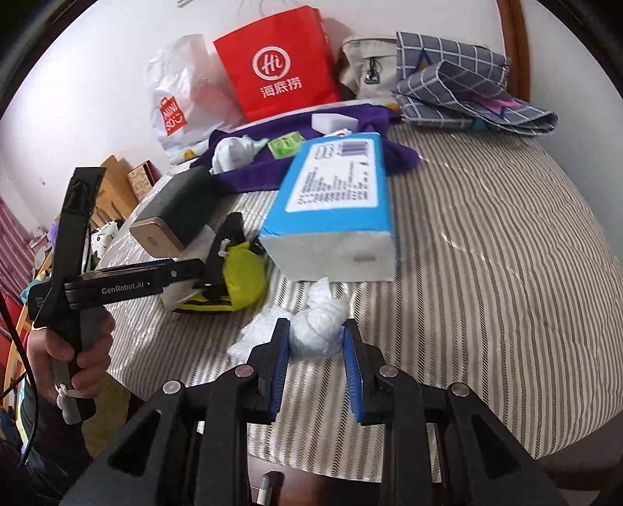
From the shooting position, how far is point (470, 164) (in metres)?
0.248

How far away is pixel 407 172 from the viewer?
26.1cm

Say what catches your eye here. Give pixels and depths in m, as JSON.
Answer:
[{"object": "knotted white plastic wad", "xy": [319, 332], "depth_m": 0.112}]

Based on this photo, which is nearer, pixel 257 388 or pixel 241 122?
pixel 257 388

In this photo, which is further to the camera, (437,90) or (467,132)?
(467,132)

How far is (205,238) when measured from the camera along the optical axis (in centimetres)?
27.5

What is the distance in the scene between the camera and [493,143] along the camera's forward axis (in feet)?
0.893

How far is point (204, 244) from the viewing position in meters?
0.268

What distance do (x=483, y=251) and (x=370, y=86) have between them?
0.417 meters

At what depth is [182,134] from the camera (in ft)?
1.549

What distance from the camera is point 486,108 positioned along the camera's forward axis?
24.8 cm

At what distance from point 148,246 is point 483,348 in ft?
1.246

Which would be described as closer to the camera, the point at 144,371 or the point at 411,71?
the point at 144,371

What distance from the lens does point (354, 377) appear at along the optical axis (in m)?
0.080

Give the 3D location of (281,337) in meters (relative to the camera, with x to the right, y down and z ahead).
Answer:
(-0.016, 0.033, 0.103)

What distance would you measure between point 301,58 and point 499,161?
421mm

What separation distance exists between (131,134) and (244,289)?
38.02 inches

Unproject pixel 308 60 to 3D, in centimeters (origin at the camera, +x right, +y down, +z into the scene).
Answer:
(-1.6, -42.3, 36.2)
